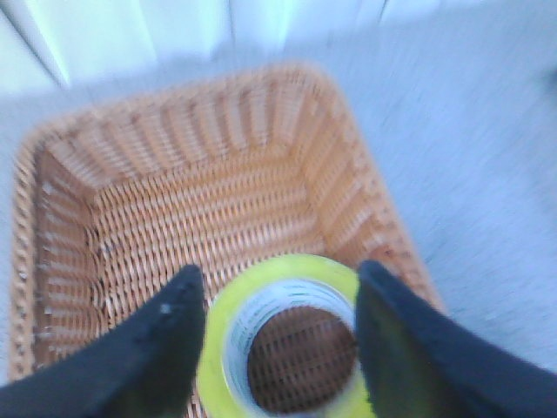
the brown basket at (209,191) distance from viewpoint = 34.8cm
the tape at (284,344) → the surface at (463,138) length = 24.5cm
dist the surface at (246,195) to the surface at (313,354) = 13.1cm
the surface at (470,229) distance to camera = 34.3cm
